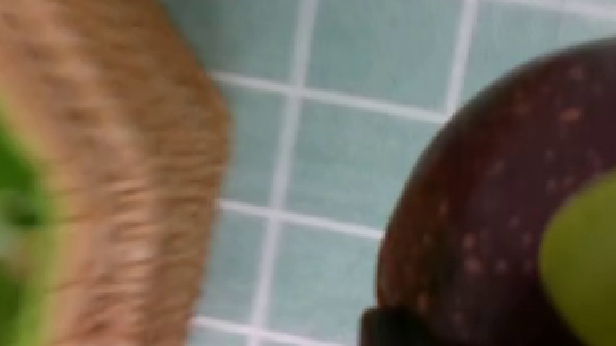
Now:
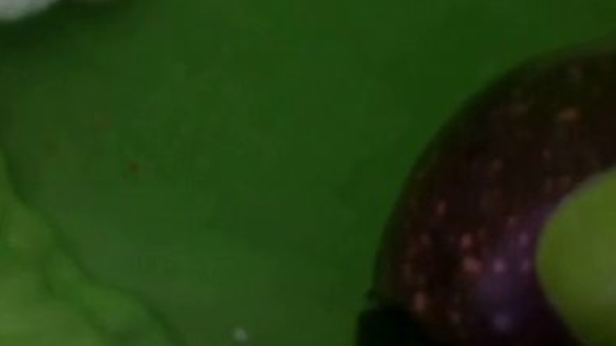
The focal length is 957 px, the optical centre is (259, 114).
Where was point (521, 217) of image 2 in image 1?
on the gripper
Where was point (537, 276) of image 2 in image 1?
on the gripper
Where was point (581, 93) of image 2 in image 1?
on the gripper
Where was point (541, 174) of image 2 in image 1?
on the gripper
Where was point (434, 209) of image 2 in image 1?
on the gripper
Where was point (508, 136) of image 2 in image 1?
on the gripper
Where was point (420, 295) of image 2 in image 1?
on the gripper
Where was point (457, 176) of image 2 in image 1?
on the gripper
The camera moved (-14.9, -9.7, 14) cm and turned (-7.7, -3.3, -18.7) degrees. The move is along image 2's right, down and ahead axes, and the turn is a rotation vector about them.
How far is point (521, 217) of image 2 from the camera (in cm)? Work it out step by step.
In image 1: it moves with the camera, so can't triangulate
Depth by eye ≈ 9.8 cm
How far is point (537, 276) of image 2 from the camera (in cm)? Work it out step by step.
In image 1: it moves with the camera, so can't triangulate
Depth by eye ≈ 9.5 cm
